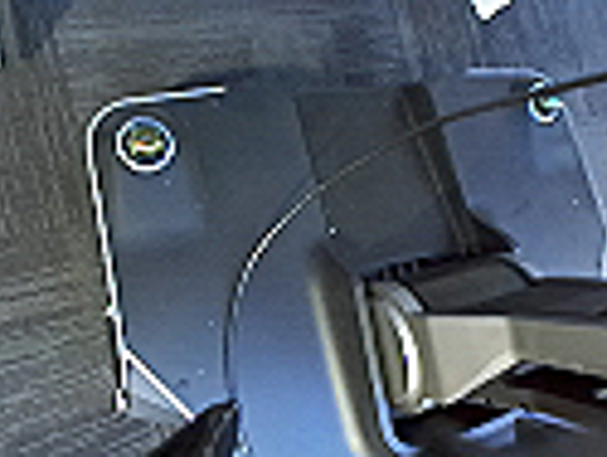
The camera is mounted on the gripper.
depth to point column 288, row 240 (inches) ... 18
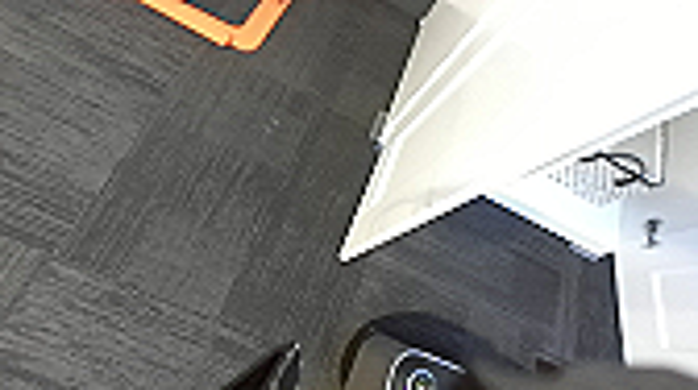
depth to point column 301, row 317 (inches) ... 33
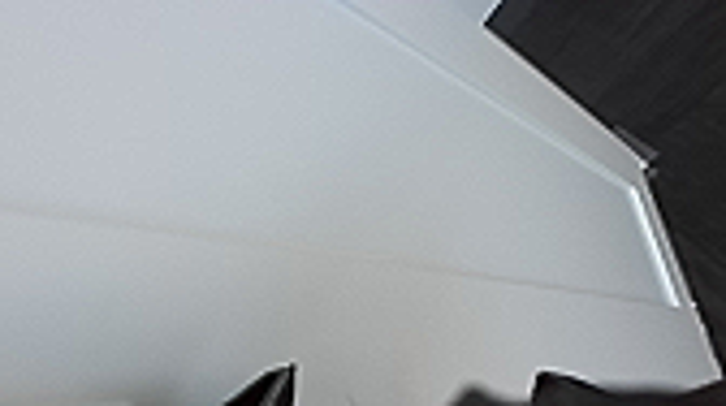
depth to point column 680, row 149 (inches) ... 28
